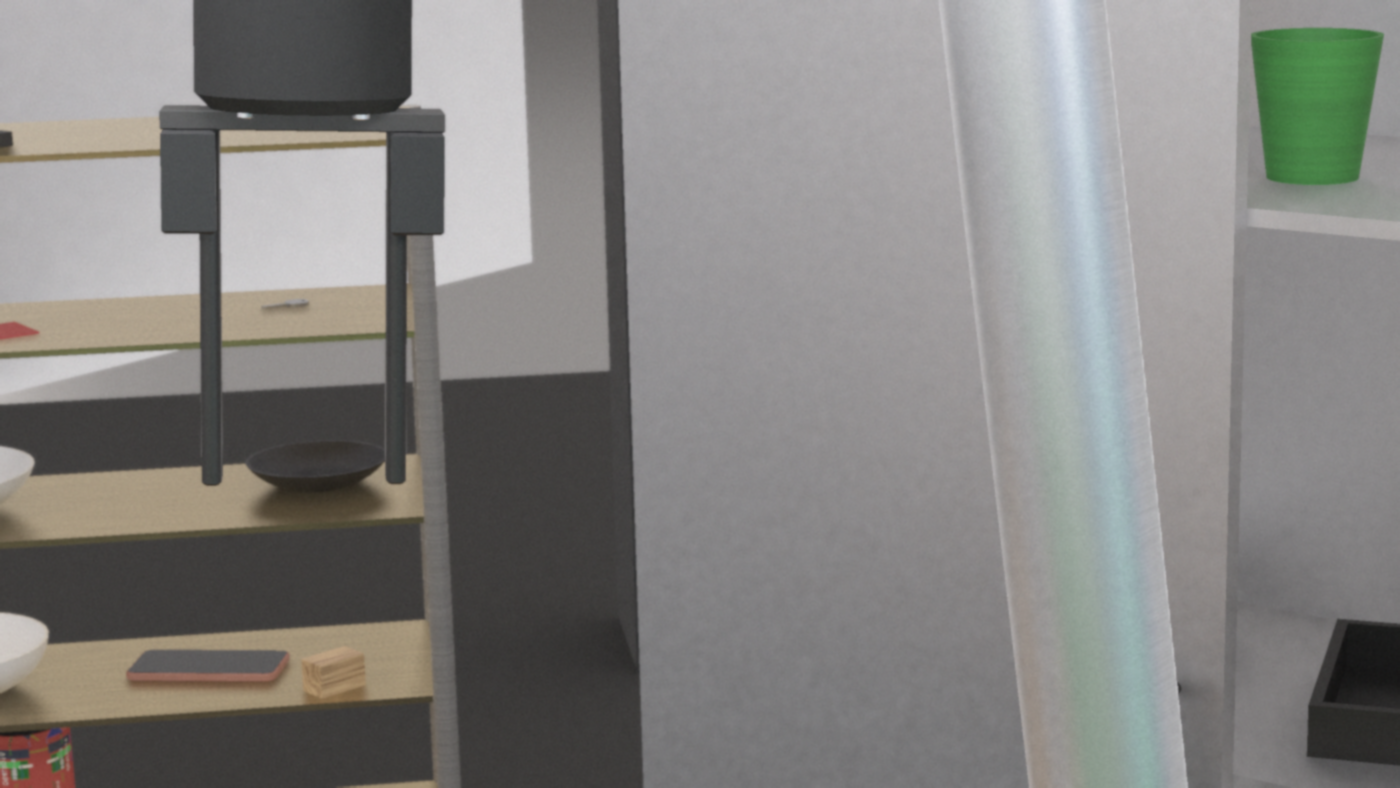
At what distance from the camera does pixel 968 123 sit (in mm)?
667

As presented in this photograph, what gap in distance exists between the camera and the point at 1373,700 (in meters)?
1.54

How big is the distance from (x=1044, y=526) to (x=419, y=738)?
268.3 cm

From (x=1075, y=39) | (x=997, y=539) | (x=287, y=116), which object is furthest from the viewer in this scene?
(x=997, y=539)

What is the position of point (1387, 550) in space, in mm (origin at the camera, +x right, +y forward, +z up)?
(433, 1660, -98)

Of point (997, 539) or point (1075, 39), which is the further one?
point (997, 539)

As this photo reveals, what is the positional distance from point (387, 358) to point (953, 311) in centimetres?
70.1

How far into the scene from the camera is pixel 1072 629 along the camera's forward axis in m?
0.68

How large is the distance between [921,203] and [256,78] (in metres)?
0.74

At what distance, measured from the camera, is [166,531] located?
236.2cm

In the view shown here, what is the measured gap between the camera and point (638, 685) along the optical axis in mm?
3463

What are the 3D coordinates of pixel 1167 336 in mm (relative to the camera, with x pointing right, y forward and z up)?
(248, 1397, 30)

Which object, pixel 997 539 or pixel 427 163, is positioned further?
pixel 997 539

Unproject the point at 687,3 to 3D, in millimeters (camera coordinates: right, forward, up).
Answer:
(-7, 1546, 229)

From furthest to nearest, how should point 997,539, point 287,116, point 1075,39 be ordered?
point 997,539
point 287,116
point 1075,39

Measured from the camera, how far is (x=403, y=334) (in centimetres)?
81.6

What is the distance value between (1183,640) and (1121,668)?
0.77 meters

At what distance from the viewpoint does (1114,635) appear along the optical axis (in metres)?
0.68

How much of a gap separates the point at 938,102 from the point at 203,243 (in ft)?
2.36

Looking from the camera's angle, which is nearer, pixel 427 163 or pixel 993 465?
pixel 993 465

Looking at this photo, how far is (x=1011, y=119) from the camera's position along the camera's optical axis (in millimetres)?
658

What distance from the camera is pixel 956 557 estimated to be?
1509mm

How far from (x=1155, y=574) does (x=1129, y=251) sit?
84 mm
